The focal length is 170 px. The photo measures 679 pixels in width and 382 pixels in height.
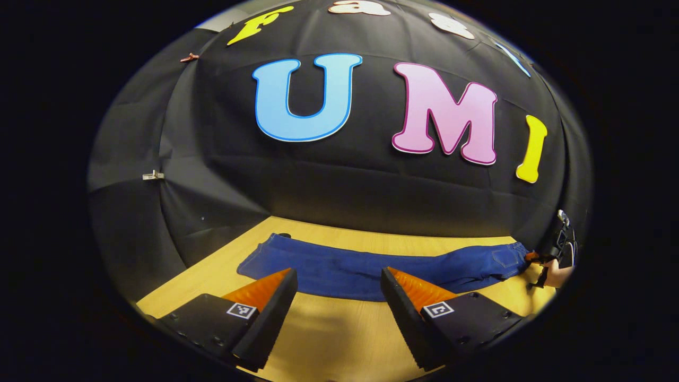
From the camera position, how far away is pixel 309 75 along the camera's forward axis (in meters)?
0.354

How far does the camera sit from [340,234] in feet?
1.869

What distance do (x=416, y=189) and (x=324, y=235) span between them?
0.339 meters

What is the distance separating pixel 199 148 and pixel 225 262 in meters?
0.497

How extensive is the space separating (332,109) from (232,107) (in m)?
0.358

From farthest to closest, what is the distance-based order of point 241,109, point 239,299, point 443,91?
point 241,109 > point 443,91 > point 239,299

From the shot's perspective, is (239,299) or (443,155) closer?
(239,299)

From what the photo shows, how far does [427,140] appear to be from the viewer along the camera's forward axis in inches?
14.51

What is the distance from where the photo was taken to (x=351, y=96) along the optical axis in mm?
363

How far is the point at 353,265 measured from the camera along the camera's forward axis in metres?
0.406

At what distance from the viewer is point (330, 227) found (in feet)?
1.988

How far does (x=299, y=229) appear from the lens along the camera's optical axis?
1.915 ft

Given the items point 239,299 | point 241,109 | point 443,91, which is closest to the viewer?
point 239,299

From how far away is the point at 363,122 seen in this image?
15.26 inches

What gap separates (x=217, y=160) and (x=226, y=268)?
445 millimetres

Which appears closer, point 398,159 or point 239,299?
point 239,299

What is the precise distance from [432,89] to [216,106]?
2.330 feet

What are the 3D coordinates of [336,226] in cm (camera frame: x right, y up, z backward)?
(-0.9, -12.9, -58.8)

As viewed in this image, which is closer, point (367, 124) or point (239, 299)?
point (239, 299)

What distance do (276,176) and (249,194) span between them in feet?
0.544

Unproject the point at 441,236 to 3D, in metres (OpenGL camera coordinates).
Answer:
(0.381, -0.180, -0.528)

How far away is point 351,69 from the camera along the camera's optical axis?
1.086 feet

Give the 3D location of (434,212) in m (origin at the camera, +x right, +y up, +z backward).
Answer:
(0.302, -0.066, -0.470)
